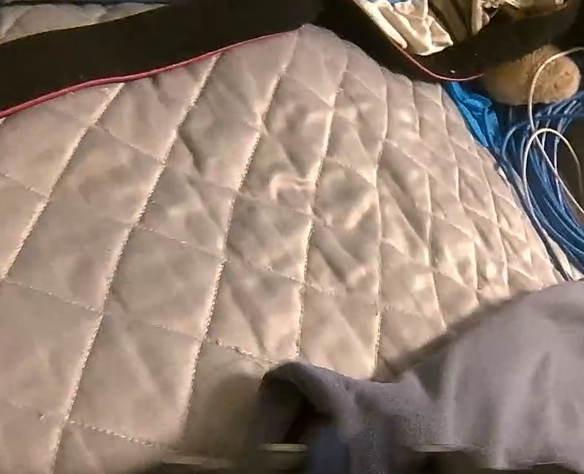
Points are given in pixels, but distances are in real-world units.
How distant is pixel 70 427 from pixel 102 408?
14 mm

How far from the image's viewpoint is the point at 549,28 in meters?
0.458

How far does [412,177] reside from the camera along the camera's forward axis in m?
0.330

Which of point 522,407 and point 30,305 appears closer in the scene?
point 30,305

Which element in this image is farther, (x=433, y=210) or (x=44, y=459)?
(x=433, y=210)

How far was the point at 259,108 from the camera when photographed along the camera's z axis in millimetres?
281

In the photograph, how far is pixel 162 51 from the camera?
0.256m

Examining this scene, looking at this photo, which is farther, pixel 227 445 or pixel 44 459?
pixel 227 445

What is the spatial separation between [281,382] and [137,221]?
96 millimetres

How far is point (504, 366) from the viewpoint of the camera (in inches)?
9.03

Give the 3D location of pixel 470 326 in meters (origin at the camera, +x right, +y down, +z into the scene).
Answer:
(0.110, 0.054, 0.274)

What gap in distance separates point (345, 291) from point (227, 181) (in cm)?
8.5

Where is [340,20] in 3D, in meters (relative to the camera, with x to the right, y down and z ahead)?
(0.035, -0.186, 0.370)

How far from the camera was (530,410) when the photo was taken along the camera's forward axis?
0.223 meters

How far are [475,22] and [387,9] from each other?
12.8 cm

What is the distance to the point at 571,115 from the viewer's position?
0.496 metres

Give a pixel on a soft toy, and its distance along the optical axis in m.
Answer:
(559, 79), 0.468 m

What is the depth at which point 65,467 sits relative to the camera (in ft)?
0.428

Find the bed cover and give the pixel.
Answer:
(136, 219)
